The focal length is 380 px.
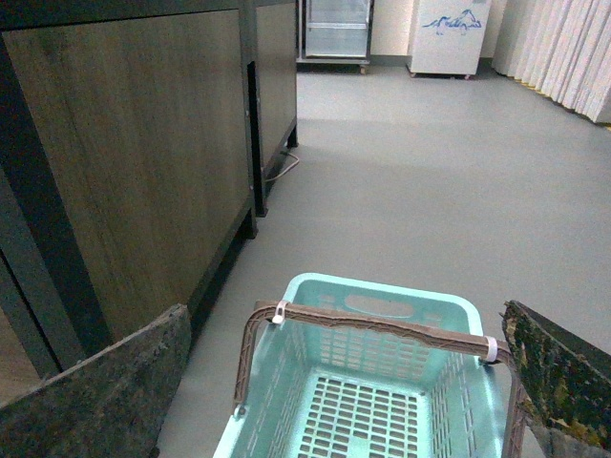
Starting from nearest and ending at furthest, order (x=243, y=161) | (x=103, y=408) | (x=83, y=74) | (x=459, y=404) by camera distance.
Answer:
(x=103, y=408)
(x=83, y=74)
(x=459, y=404)
(x=243, y=161)

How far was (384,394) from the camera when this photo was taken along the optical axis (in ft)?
2.115

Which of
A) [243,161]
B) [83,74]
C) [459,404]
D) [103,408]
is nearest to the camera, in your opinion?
[103,408]

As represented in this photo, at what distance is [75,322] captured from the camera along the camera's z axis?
35.9 centimetres

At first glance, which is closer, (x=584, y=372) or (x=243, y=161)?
(x=584, y=372)

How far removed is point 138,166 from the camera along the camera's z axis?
468 mm

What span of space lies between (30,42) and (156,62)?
0.710ft

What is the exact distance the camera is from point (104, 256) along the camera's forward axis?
40.5cm

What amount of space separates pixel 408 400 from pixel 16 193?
605 millimetres

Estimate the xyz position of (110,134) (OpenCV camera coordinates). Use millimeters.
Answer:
(-209, -107, 405)

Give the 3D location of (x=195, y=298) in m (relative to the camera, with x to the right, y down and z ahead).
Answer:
(-0.192, 0.113, 0.663)

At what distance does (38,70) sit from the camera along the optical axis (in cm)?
30.5

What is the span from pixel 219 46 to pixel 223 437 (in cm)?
67.0

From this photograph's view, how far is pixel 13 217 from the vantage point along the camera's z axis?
0.974 feet

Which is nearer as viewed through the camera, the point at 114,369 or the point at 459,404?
the point at 114,369

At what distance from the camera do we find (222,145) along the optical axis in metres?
0.785

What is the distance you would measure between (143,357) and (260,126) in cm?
98.8

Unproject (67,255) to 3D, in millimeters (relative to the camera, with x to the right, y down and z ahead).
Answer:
(-216, 20, 343)

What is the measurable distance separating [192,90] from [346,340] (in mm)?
483

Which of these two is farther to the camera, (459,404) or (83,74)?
(459,404)

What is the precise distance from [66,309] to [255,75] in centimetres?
76.1

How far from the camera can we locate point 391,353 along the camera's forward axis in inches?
24.53

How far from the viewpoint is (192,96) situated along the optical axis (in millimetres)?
621
